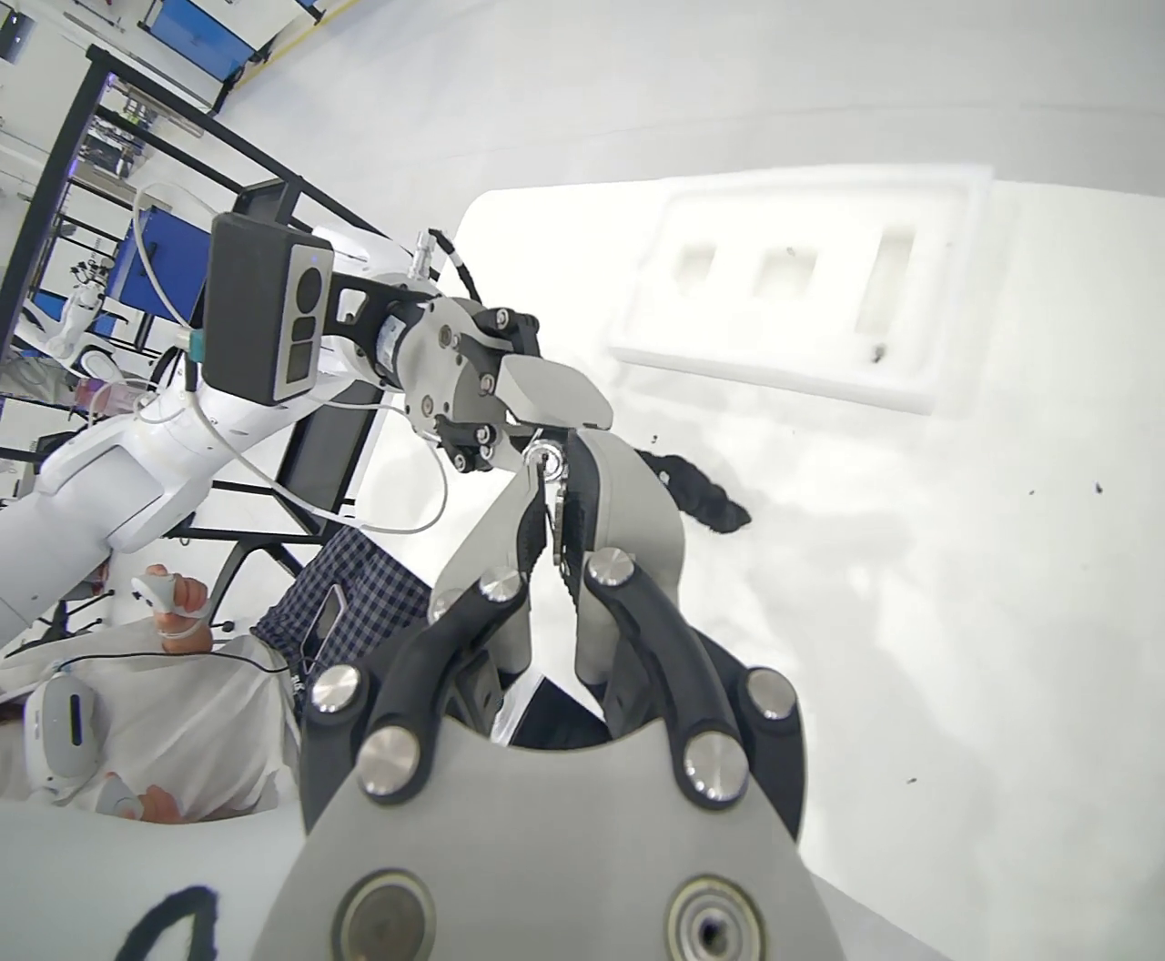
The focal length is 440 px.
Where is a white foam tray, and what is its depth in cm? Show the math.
Position in the image: (801, 299)
Opposite edges: (656, 241), (947, 293)
Apparent size = √((947 − 656)² + (293 − 241)²) = 296 px
True size ≈ 27.8 cm
Depth = focal length × true size ÷ apparent size = 440 × 27.8 ÷ 296 = 41.3 cm
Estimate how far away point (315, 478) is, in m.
1.22
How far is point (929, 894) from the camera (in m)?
0.28
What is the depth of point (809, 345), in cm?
37.7
